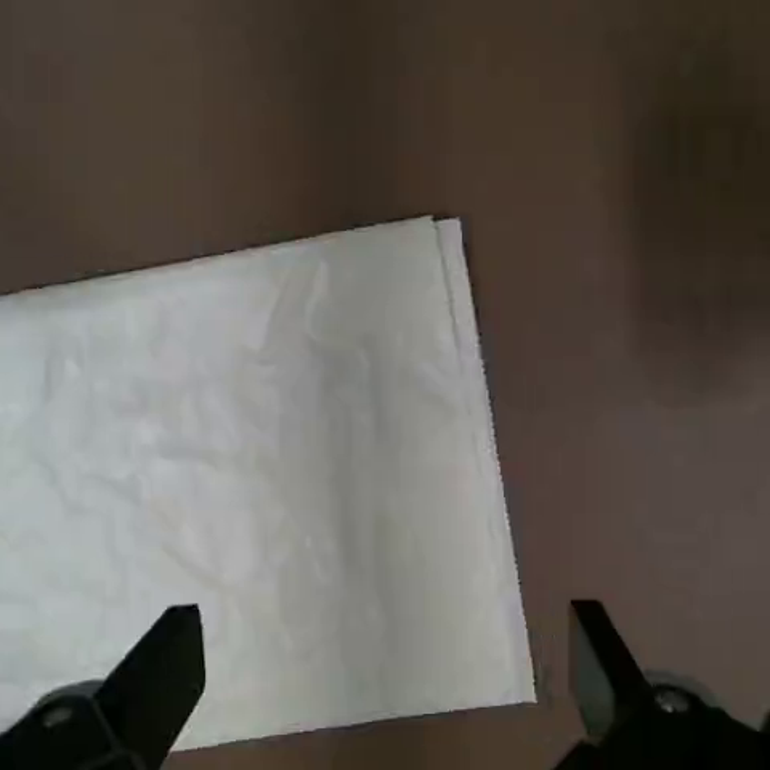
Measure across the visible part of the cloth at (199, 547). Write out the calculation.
Actual size ≈ 44.9 cm
Edges: (160, 269), (227, 740)
Apparent size = √((227 - 160)² + (740 - 269)²) = 476 px
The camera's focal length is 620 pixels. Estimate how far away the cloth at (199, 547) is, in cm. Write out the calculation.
Distance = focal length · actual size / apparent size = 620 · 44.9 / 476 = 58.5 cm
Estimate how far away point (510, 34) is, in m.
0.527
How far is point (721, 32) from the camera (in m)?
0.519
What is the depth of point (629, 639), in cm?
57.6
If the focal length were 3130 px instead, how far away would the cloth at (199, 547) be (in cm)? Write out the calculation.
Distance = focal length · actual size / apparent size = 3130 · 44.9 / 476 = 295.2 cm
